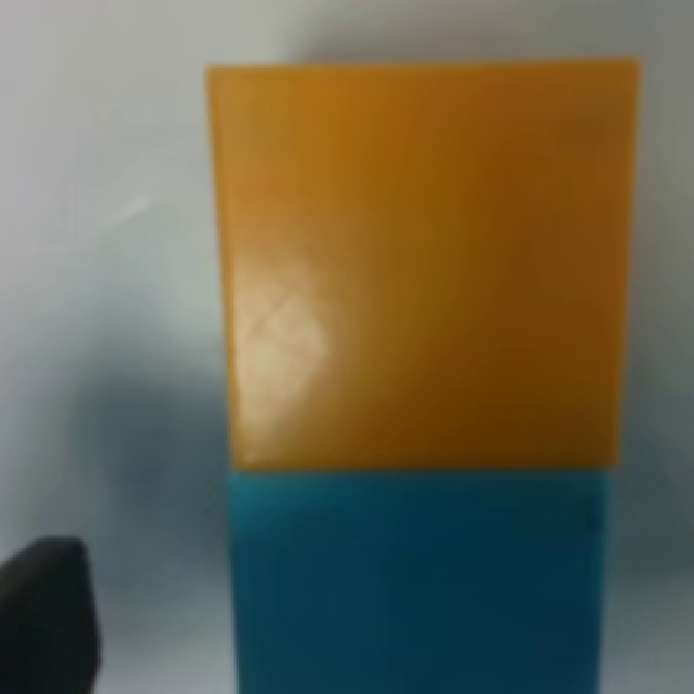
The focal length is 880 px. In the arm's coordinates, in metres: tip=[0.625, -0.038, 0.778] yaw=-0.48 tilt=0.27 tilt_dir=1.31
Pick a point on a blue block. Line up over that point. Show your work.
Blue block: pixel (417, 580)
Where the gripper would land: (408, 567)
Offset right in the picture ≈ 0.002 m
Offset up in the picture ≈ 0.005 m
Picture right, in the arm's axes = (cos(yaw), sin(yaw)) = (cos(-0.48), sin(-0.48)) = (0.887, -0.462)
Picture up, in the arm's axes = (-sin(yaw), cos(yaw)) = (0.462, 0.887)
Move = offset right · picture right + offset up · picture up = 0.002 · (0.887, -0.462) + 0.005 · (0.462, 0.887) = (0.004, 0.004) m
New position = tip + move = (0.625, -0.038) + (0.004, 0.004) = (0.629, -0.034) m
Distance to move = √(0.004² + 0.004²) = 0.006 m
Lined up before the move (within 0.02 m)? 0.006 < 0.02, so yes
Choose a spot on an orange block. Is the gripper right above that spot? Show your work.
Orange block: pixel (424, 260)
Where the gripper would land: (408, 567)
Offset right in the picture ≈ 0.002 m
Offset up in the picture ≈ 0.043 m
Picture right, in the arm's axes = (cos(yaw), sin(yaw)) = (cos(-0.48), sin(-0.48)) = (0.887, -0.462)
Picture up, in the arm's axes = (-sin(yaw), cos(yaw)) = (0.462, 0.887)
Move = offset right · picture right + offset up · picture up = 0.002 · (0.887, -0.462) + 0.043 · (0.462, 0.887) = (0.022, 0.037) m
New position = tip + move = (0.625, -0.038) + (0.022, 0.037) = (0.647, -0.001) m
Distance to move = √(0.022² + 0.037²) = 0.043 m
Lined up (within 0.02 m)? 0.043 ≥ 0.02, so no
